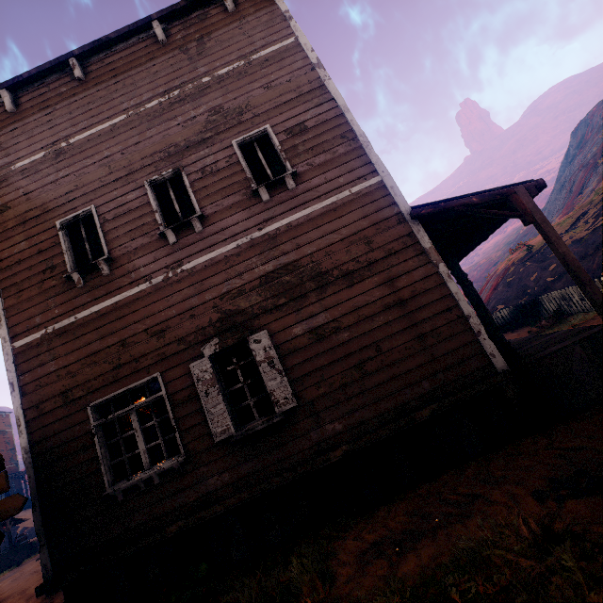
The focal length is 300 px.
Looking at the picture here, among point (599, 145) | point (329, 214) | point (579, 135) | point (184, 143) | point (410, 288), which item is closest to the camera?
point (410, 288)

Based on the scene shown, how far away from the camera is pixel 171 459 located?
5.01 meters

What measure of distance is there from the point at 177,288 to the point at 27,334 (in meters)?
3.06

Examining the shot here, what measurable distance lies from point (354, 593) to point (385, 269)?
4314mm

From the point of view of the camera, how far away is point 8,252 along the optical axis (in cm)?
626

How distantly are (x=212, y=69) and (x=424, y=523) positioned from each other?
362 inches

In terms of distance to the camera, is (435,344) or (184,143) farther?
(184,143)

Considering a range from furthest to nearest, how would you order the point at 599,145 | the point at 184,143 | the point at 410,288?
the point at 599,145 → the point at 184,143 → the point at 410,288

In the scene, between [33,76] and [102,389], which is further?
[33,76]

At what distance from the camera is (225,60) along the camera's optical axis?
680 cm

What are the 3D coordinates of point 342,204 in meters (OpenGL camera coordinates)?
(0.78, 1.84, -5.73)

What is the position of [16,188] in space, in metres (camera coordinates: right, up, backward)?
(-6.23, 2.46, -6.59)

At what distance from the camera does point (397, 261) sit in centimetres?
537

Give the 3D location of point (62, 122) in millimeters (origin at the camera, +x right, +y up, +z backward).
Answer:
(-5462, 4083, -6895)

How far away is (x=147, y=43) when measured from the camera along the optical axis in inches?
282

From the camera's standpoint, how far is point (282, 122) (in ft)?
20.6

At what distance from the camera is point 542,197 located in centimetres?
7912

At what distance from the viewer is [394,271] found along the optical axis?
5.34 meters

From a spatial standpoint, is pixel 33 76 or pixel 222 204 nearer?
pixel 222 204

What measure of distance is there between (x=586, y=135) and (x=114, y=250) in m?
69.1

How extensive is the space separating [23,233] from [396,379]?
26.3 ft

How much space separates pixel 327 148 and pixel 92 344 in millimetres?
5876

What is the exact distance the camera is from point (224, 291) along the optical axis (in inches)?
219
